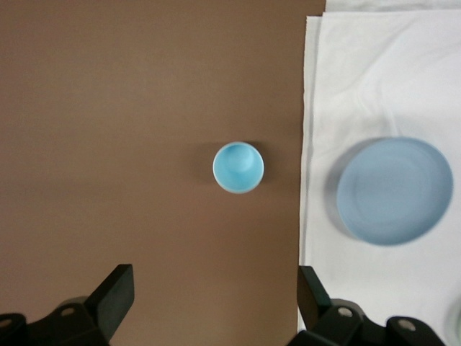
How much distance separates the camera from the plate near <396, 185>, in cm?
Somewhere near 49 cm.
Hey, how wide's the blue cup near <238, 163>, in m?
Looks like 0.08 m.
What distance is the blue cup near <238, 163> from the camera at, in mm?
The camera is 482 mm from the blue cup near <238, 163>.
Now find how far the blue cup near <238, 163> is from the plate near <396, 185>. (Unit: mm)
I'd say 283 mm.
